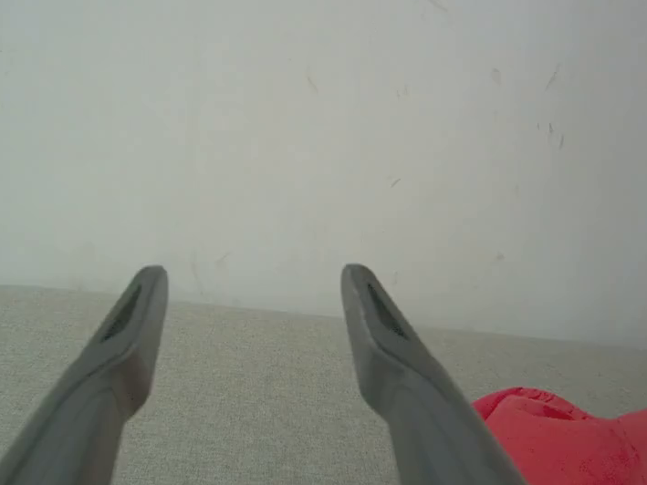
**How far into the scene is pixel (629, 207), counting from the camera (centimeters)?**
59.3 centimeters

**Give me the depth of pixel (503, 426). I need it in centimeters.**
26.0 centimeters

**Can you tell how far pixel (12, 39) is from the camera (centimeters)?**
43.6 centimeters

**What is the depth value of pixel (596, 383) (centimeters)?**
42.1 centimeters

